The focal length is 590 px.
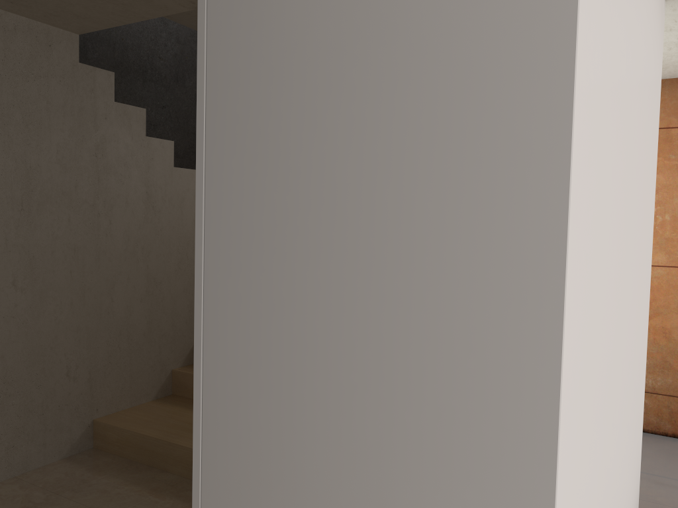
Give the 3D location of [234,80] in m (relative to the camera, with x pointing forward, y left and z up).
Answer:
(0.95, 0.17, 0.28)

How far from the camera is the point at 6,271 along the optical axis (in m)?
3.13

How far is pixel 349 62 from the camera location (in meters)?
0.84

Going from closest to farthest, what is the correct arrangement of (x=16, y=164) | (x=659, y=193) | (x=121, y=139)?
(x=16, y=164), (x=121, y=139), (x=659, y=193)

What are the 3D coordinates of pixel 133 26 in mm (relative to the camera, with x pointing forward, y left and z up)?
(4734, 1657, 1834)

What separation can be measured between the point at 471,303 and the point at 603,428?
0.61m

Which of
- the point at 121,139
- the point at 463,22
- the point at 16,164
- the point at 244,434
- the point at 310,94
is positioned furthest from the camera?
the point at 121,139

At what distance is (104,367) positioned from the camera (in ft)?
12.1

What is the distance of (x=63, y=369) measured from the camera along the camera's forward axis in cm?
345

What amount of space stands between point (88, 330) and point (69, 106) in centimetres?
134

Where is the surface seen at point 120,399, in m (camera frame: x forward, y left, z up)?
(3.82, 1.42, -0.94)

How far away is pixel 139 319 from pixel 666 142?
151 inches

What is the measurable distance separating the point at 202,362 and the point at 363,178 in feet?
1.42

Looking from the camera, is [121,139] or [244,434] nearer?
[244,434]

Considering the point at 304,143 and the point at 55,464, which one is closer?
the point at 304,143

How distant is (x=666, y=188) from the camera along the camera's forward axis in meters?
4.13

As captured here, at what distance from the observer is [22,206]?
3191mm

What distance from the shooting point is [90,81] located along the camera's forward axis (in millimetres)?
3512

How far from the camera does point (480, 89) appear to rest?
746 mm

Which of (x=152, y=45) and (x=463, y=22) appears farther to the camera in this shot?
(x=152, y=45)

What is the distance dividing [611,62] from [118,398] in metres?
3.62

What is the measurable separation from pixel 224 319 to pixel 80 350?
2950 mm

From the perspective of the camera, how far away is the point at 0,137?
3068 mm
